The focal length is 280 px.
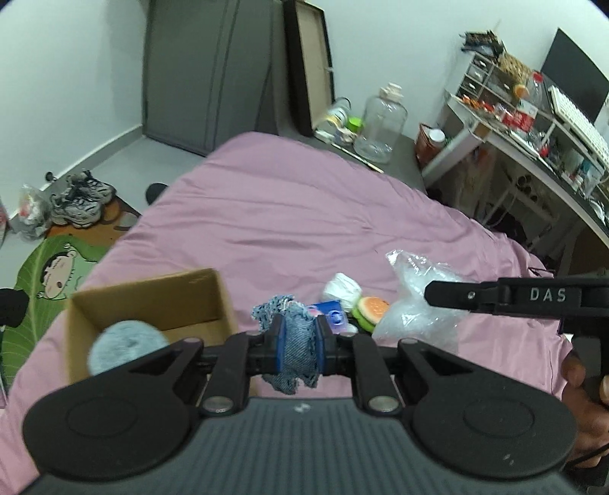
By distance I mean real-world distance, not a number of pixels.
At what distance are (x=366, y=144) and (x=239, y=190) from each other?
442 mm

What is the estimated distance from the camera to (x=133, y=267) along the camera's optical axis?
327mm

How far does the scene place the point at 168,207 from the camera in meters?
0.407

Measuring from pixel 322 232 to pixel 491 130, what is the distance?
18.57 inches

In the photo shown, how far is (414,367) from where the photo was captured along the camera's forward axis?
0.076m

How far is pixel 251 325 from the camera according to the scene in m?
0.321

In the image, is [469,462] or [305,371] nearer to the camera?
[469,462]

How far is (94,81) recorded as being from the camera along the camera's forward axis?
2.699 ft

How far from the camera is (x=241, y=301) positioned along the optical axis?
33.6 cm

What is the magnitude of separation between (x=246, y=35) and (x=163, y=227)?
0.992m

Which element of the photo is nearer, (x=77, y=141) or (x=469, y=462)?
(x=469, y=462)

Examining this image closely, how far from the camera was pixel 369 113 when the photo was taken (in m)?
0.691

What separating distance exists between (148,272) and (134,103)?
135.3 cm

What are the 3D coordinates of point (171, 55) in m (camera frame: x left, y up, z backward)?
(0.619, 0.955, -1.002)

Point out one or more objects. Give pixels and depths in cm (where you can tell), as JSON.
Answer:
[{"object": "grey fuzzy ball", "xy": [127, 344], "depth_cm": 21.0}, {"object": "blue packet", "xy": [331, 314]}, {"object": "blue denim cloth", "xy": [295, 342], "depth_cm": 13.5}, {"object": "cartoon mat", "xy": [49, 274]}, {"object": "cluttered desk", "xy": [533, 133]}, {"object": "clear jar", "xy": [380, 125]}]

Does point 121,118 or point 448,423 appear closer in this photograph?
point 448,423

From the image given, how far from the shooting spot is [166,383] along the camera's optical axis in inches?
2.52

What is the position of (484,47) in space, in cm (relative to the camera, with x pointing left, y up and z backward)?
(-59.5, 67.1, -57.9)
